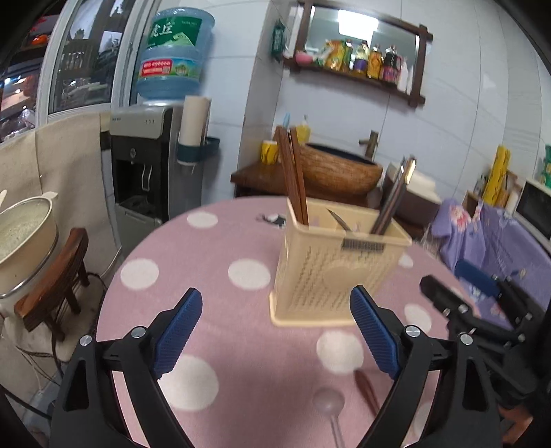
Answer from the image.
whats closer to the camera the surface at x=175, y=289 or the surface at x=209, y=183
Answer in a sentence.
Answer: When the surface at x=175, y=289 and the surface at x=209, y=183 are compared by distance to the camera, the closer is the surface at x=175, y=289.
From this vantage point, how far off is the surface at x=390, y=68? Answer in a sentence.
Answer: The camera sees the surface at x=390, y=68 at a depth of 26.2 inches.
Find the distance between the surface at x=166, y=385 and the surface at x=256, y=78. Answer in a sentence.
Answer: The segment joining the surface at x=166, y=385 and the surface at x=256, y=78 has a length of 36.5 inches.
